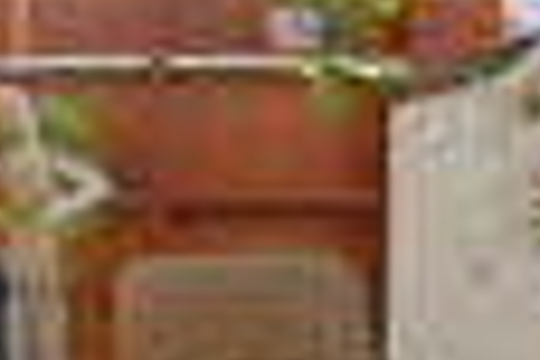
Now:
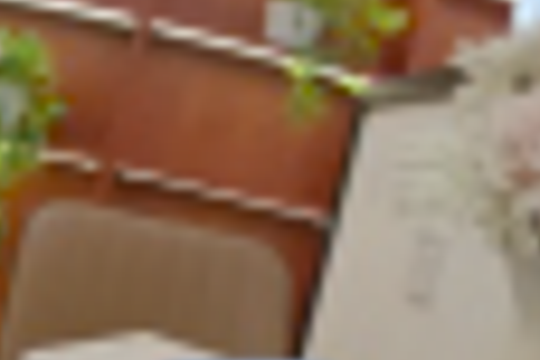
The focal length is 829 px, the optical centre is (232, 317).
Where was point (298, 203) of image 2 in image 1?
[340, 189]
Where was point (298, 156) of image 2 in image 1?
[331, 148]
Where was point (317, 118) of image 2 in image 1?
[340, 109]
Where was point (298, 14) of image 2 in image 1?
[298, 18]
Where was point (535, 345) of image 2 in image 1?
out of view
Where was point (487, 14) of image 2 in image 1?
out of view
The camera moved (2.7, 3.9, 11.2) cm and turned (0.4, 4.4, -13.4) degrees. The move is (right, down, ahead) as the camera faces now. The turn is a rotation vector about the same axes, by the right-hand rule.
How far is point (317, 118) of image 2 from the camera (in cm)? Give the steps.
Match in image 1: (340, 109)
Lens distortion: too large to triangulate
Depth by eye ≈ 241.7 cm
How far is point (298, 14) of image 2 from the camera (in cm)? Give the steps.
Match in image 1: (298, 18)
Lens distortion: too large to triangulate
Depth by eye ≈ 221.1 cm
